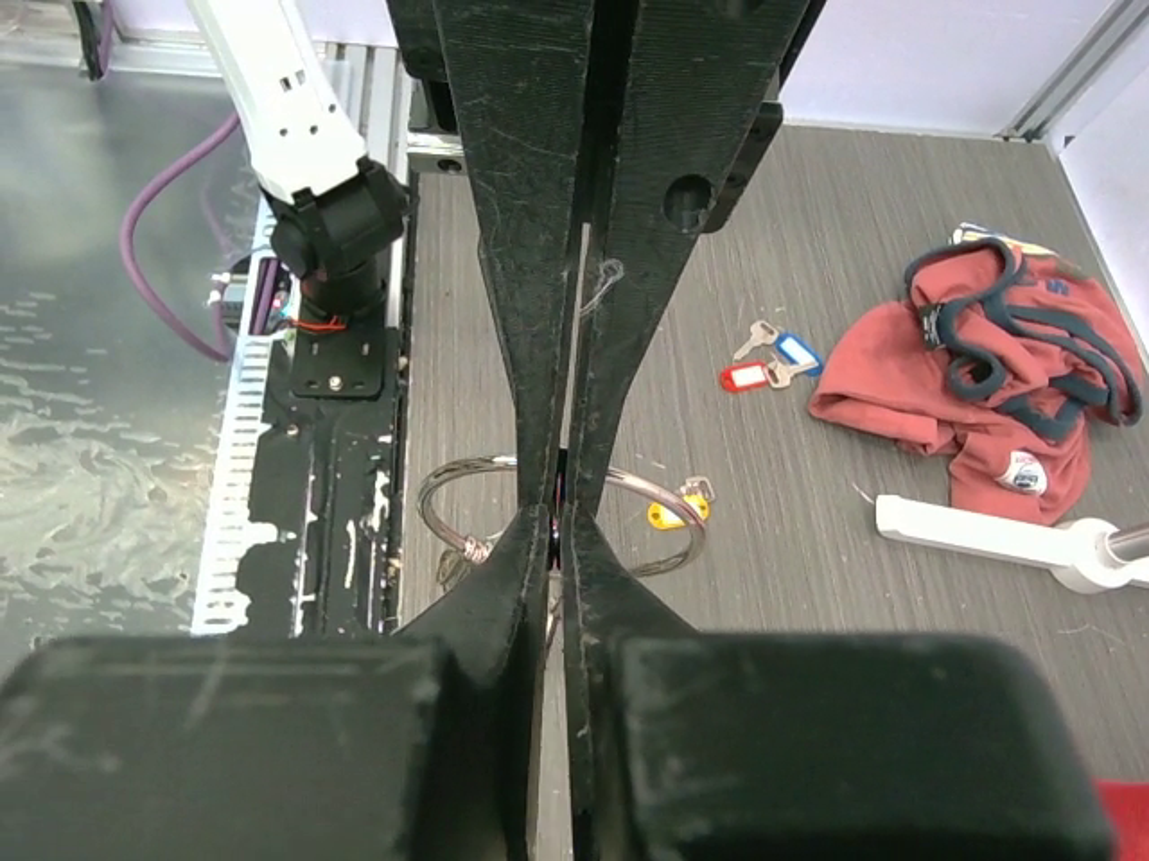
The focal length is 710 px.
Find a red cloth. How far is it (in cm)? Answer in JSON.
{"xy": [884, 384], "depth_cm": 59.6}
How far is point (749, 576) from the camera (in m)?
0.540
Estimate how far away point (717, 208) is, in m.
0.138
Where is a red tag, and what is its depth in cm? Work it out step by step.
Pixel: (740, 377)
Edge pixels: (720, 382), (766, 372)
Size in pixels = sqrt((766 - 720)^2 + (382 - 372)^2) = 47 px
True size ≈ 4.3 cm
Depth = focal length * true size / size in pixels = 710 * 4.3 / 47 = 65.0 cm
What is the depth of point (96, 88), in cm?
65.7
